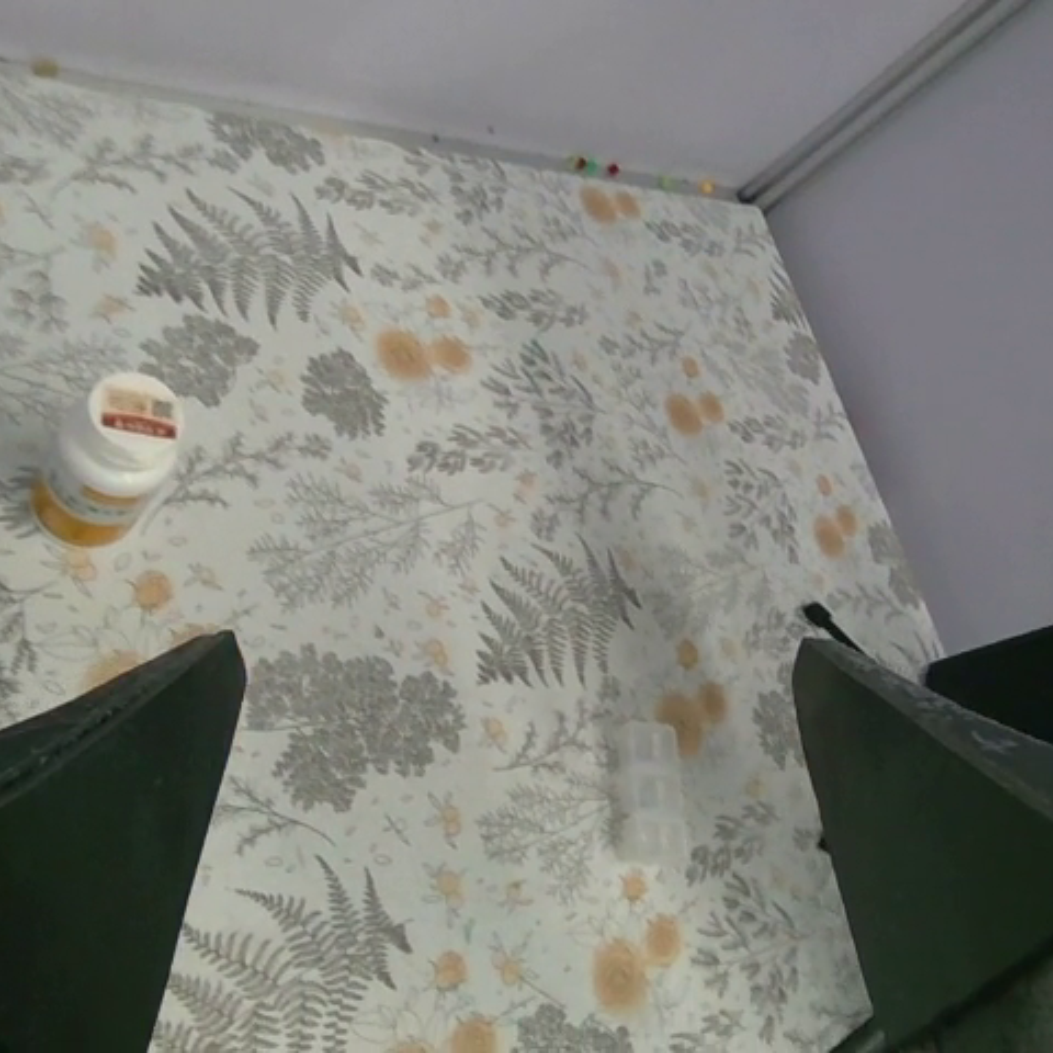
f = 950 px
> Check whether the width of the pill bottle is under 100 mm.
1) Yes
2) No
1
